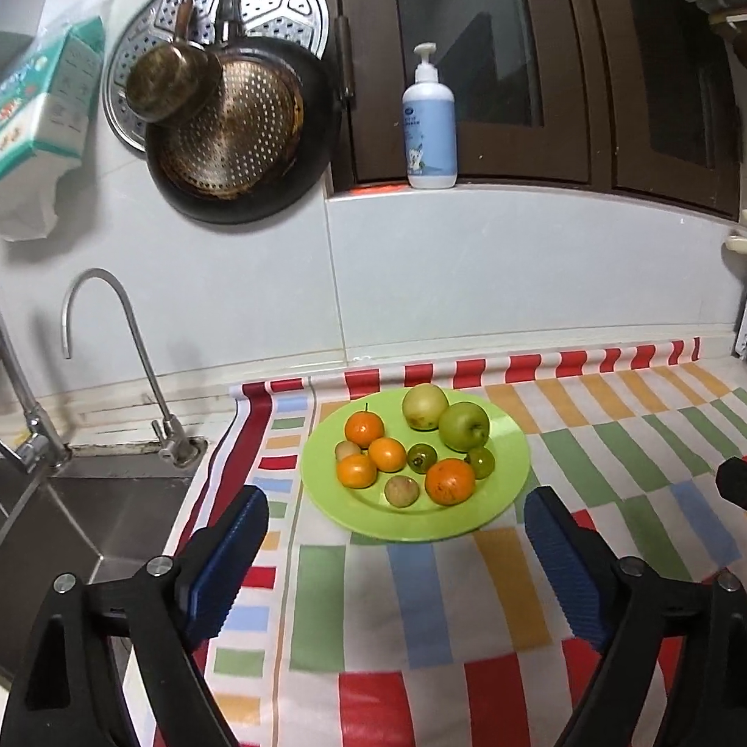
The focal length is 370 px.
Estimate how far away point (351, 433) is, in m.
0.367
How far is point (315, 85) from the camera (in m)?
0.276
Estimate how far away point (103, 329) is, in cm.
41.2
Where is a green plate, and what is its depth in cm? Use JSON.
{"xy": [364, 510], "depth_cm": 30.2}
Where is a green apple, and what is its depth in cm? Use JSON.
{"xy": [462, 426], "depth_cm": 34.7}
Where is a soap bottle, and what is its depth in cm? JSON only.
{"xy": [429, 101], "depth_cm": 32.2}
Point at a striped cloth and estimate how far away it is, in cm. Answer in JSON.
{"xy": [354, 651], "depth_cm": 20.2}
